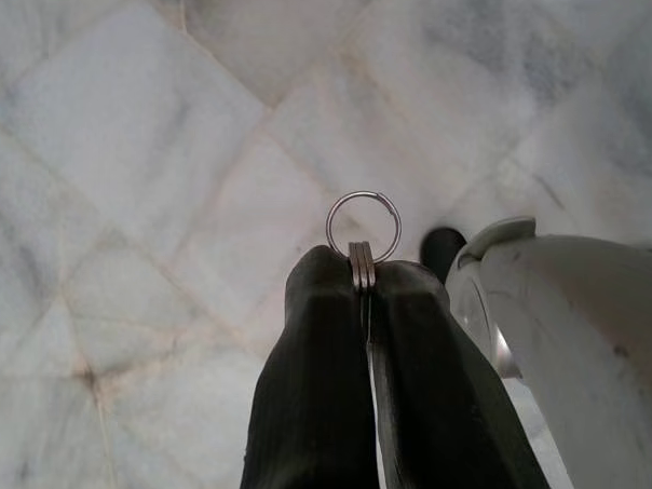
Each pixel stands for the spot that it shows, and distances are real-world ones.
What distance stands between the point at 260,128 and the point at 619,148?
49.9 cm

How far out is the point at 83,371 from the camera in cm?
68.7

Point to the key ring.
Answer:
(363, 225)

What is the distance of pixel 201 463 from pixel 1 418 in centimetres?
33.7

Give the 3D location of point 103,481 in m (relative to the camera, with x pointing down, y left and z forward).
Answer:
(0.382, 0.359, 0.698)

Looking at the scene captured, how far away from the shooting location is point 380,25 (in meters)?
0.614

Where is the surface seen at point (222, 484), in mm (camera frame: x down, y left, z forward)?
(375, 162, 679)

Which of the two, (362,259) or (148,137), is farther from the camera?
(148,137)

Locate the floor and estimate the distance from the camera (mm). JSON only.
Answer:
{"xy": [143, 153], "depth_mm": 652}

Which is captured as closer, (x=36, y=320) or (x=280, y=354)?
(x=280, y=354)

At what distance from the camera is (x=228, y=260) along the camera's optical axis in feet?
2.133

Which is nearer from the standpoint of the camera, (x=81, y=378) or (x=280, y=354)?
(x=280, y=354)

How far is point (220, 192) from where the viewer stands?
25.38 inches

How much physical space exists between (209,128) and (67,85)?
231 mm

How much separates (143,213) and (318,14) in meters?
0.386

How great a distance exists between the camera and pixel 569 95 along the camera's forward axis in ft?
1.961

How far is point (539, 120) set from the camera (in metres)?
0.603

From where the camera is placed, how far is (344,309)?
0.072m

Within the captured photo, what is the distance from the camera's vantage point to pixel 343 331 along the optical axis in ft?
0.220
